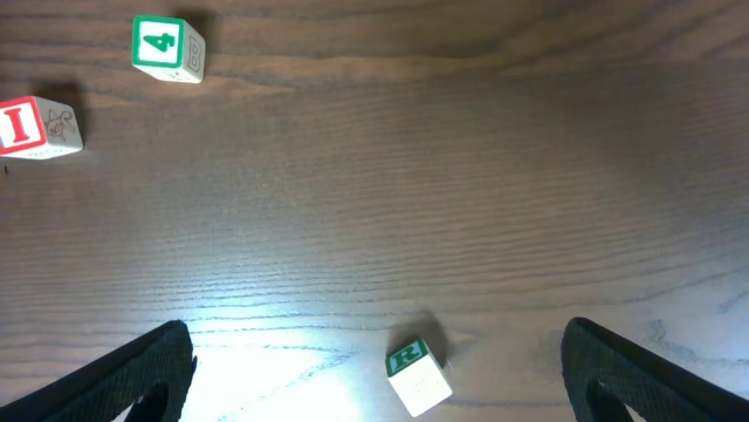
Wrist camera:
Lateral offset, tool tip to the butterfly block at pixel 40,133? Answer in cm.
19.4 centimetres to the left
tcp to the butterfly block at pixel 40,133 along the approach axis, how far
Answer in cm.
about 14.5 centimetres
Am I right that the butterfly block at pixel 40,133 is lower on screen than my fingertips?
no
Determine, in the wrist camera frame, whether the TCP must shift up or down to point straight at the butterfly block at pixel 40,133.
up
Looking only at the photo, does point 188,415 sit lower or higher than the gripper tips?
lower
